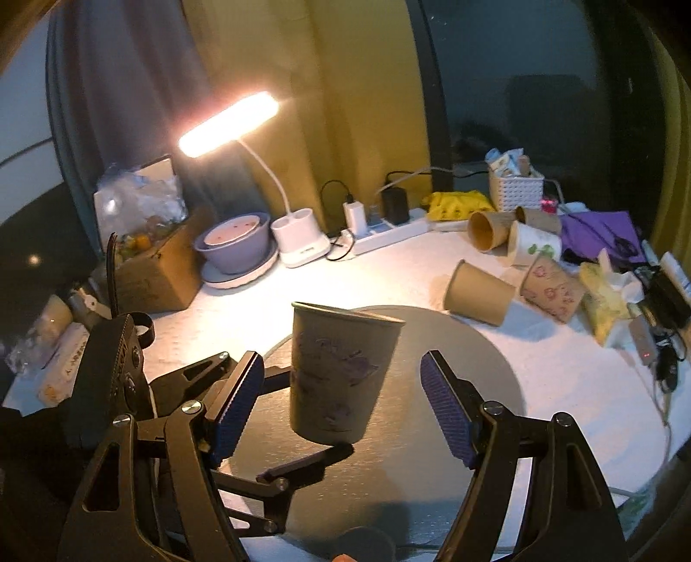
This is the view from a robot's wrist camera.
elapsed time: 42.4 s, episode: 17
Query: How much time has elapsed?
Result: 42.4 s
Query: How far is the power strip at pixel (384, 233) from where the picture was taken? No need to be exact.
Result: The power strip at pixel (384, 233) lies at roughly 50 cm from the camera.
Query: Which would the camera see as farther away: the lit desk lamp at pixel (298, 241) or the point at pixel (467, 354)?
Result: Between the point at pixel (467, 354) and the lit desk lamp at pixel (298, 241), the one that lies farther from the camera is the lit desk lamp.
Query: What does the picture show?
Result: A black gripper is near a patterned paper cup on a white-covered table, with a lit lamp, more paper cups and assorted household items behind it.
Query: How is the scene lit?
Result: Dim, with a bright warm lamp
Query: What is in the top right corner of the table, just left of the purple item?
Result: It is a small white basket holding some items, with paper cups in front of it.
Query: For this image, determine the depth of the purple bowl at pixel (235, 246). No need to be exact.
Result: From the lens, the purple bowl at pixel (235, 246) is about 45 cm away.
